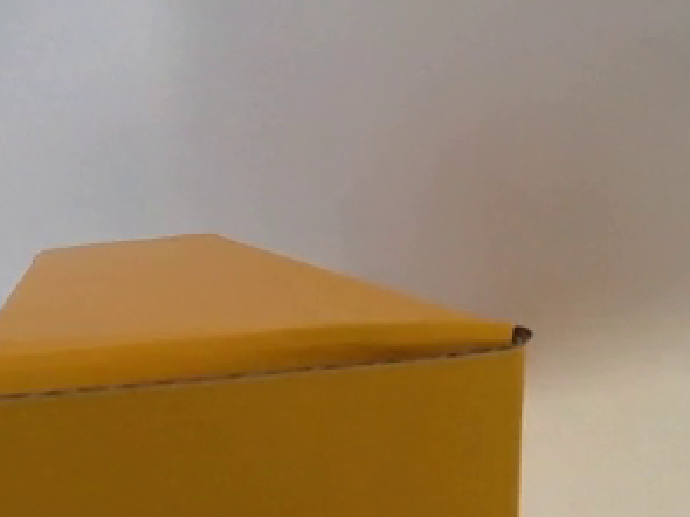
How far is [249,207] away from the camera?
0.26 m

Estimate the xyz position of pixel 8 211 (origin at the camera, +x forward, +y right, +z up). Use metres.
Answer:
(0.440, -0.166, 0.023)

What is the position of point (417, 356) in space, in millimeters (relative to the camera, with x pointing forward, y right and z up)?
(65, 5, -7)

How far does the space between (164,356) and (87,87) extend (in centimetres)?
28.2

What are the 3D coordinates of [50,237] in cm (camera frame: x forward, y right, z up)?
(40.3, -13.2, 0.9)

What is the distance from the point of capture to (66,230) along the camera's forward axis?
383 mm

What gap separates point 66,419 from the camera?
0.181 feet

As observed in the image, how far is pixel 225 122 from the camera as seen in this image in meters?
0.26

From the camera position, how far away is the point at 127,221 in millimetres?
331

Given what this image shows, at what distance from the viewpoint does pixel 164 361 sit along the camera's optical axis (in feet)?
0.20

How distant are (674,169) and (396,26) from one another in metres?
0.07

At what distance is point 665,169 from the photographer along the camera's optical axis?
156 mm

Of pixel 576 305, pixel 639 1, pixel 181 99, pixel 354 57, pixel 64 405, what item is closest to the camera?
pixel 64 405

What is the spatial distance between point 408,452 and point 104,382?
0.02 m

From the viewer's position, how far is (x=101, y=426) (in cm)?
5.6

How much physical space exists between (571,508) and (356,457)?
0.492 feet

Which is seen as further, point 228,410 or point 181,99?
point 181,99

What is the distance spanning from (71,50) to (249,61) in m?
0.11

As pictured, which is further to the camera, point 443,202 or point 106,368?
point 443,202

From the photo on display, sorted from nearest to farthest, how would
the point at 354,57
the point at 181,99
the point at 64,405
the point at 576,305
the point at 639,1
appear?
the point at 64,405 < the point at 639,1 < the point at 576,305 < the point at 354,57 < the point at 181,99

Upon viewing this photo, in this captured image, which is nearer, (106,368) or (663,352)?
(106,368)

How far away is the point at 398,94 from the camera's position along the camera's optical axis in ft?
0.65

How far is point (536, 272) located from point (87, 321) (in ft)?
0.42
